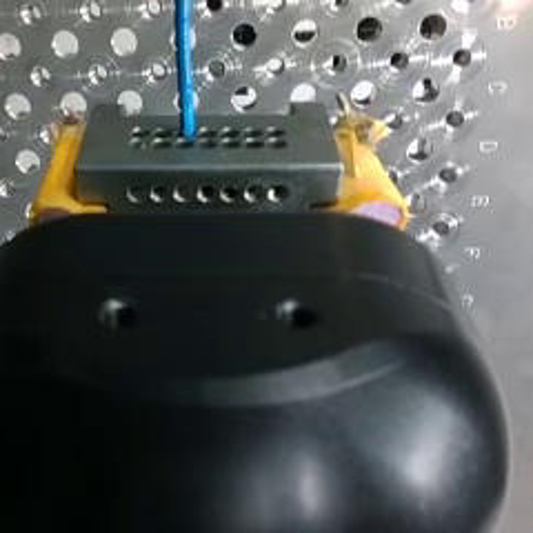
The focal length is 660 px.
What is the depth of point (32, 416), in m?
0.07
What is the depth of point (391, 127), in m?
0.23
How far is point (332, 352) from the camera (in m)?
0.07
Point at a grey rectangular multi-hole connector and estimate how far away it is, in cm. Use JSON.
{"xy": [258, 163], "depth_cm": 11.7}
